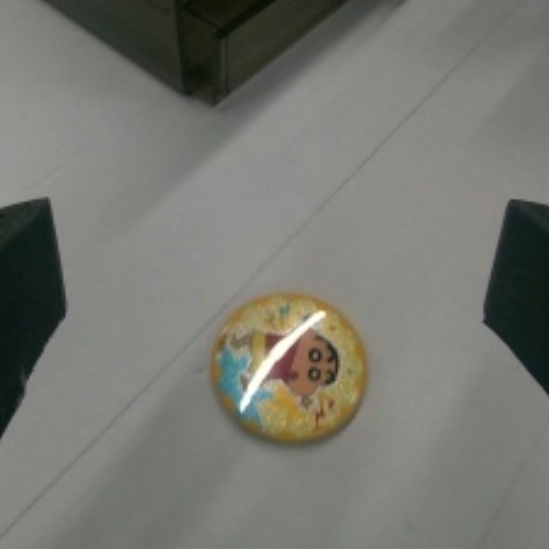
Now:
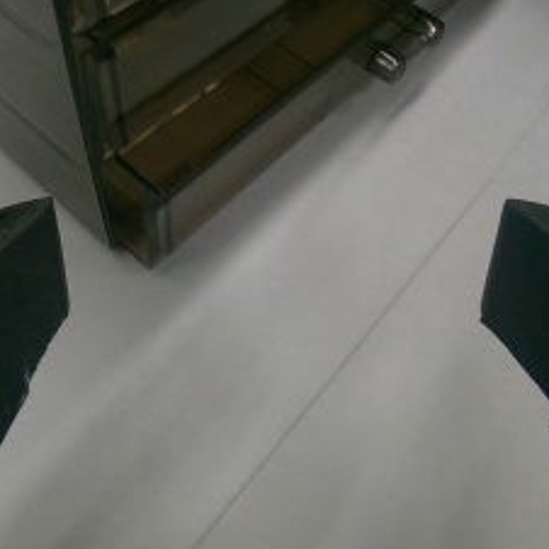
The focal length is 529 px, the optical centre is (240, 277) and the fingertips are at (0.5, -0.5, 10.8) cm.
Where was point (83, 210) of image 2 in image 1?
[166, 60]
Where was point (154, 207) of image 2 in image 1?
[217, 38]
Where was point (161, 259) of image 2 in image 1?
[220, 99]
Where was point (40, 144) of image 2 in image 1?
[137, 2]
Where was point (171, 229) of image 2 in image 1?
[228, 71]
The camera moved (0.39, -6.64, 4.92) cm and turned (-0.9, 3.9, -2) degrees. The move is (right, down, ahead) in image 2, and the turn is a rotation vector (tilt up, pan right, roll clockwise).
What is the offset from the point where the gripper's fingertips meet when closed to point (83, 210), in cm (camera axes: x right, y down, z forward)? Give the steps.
In image 1: (166, 60)
Lens distortion: small
Without the rotation = (166, 60) rotated by (0.9, -3.9, 2) degrees = (136, 45)
Disparity in y = 45 - 210 = -165 px
Pixels from centre = 45 - 277 = -232 px
Depth = (focal length × move down - pixels from centre × move ahead) / disparity = (529 × (-6.64) - (-232) × 4.92) / (-165) = (-3512.56 - (-1141.44)) / (-165) = -2371.12 / (-165) = 14.4 cm
Right of the camera = (x - centre x) × depth / focal length = (83 - 240) × 14.4 / 529 = -4.3 cm
Down from the camera = (y - centre y) × depth / focal length = (210 - 277) × 14.4 / 529 = -1.8 cm
From the fingertips = (right, down, depth) - fingertips = (-4.3, -1.8, 14.4) - (0.5, -0.5, 10.8) = (-4.8, -1.3, 3.6) cm
Would the fingertips close on that exact spot? no
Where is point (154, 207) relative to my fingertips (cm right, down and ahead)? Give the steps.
In image 1: (217, 38)
Lens distortion: small
Without the rotation = (217, 38) rotated by (0.9, -3.9, 2) degrees = (189, 25)
Disparity in y = 25 - 207 = -182 px
Pixels from centre = 25 - 277 = -252 px
Depth = (focal length × move down - pixels from centre × move ahead) / disparity = (529 × (-6.64) - (-252) × 4.92) / (-182) = (-3512.56 - (-1239.84)) / (-182) = -2272.72 / (-182) = 12.5 cm
Right of the camera = (x - centre x) × depth / focal length = (154 - 240) × 12.5 / 529 = -2.0 cm
Down from the camera = (y - centre y) × depth / focal length = (207 - 277) × 12.5 / 529 = -1.7 cm
From the fingertips = (right, down, depth) - fingertips = (-2.0, -1.7, 12.5) - (0.5, -0.5, 10.8) = (-2.5, -1.2, 1.7) cm
Would the fingertips close on that exact spot? no
